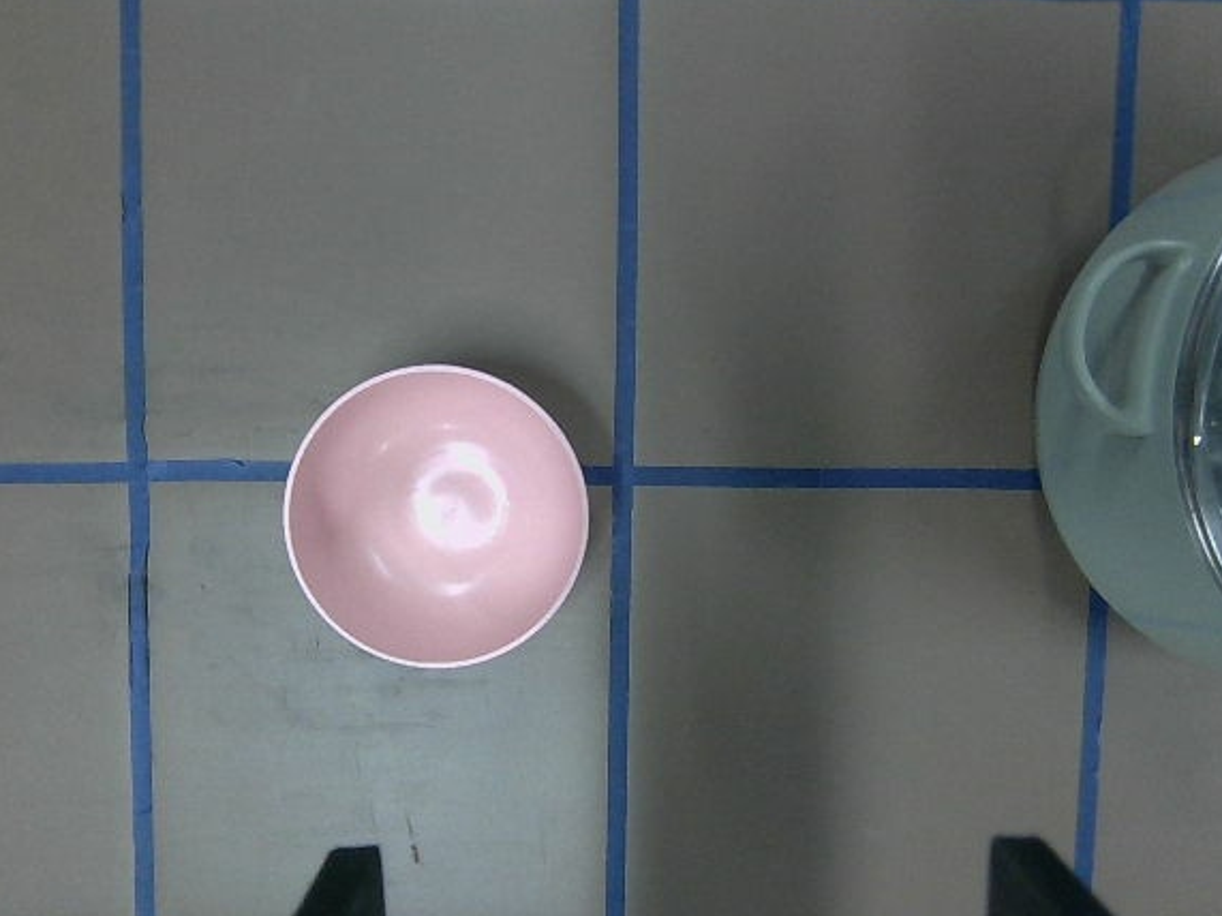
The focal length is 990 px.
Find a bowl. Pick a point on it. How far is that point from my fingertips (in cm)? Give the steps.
Where the fingertips would meet: pixel (677, 863), depth ≈ 16.0 cm
Bowl: pixel (435, 516), depth ≈ 48.7 cm
Forward = object depth - fingertip depth = 48.7 - 16.0 = 32.7 cm
Right of the fingertips ≈ -9.5 cm
Down from the fingertips ≈ -5.2 cm
Total distance = √(forward² + right² + down²) = √(32.7² + (-9.5)² + (-5.2)²) = 34.4 cm
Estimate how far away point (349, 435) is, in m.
0.455
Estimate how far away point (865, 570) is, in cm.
49.6
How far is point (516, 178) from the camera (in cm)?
48.1
